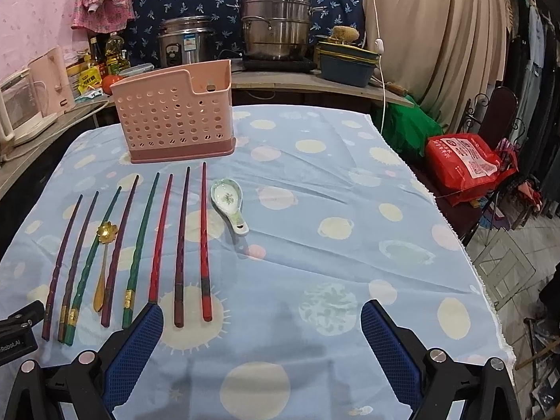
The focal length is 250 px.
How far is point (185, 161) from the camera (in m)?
0.364
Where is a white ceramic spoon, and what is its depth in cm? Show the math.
Position in the image: (228, 206)
Edges: (216, 210), (242, 205)
Size in the image = sqrt((242 - 216)^2 + (210 - 205)^2) = 26 px
True size: about 3.0 cm
Distance from the camera = focal length * true size / size in the image = 250 * 3.0 / 26 = 28.8 cm
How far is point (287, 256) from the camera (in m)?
0.239
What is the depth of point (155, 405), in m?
0.141
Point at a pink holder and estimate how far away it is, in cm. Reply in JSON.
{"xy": [176, 115], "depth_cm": 31.6}
